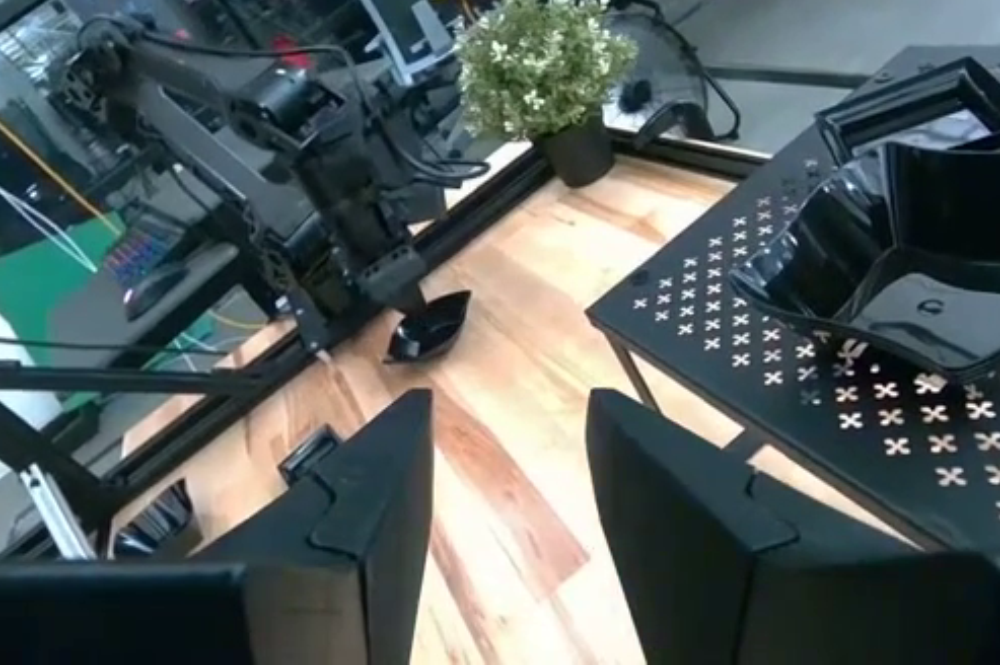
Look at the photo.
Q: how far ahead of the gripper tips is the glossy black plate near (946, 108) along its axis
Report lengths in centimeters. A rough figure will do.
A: 20 cm
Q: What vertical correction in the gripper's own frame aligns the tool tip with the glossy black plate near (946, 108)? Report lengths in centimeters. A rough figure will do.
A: 3 cm up
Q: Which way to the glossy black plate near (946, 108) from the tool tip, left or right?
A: right
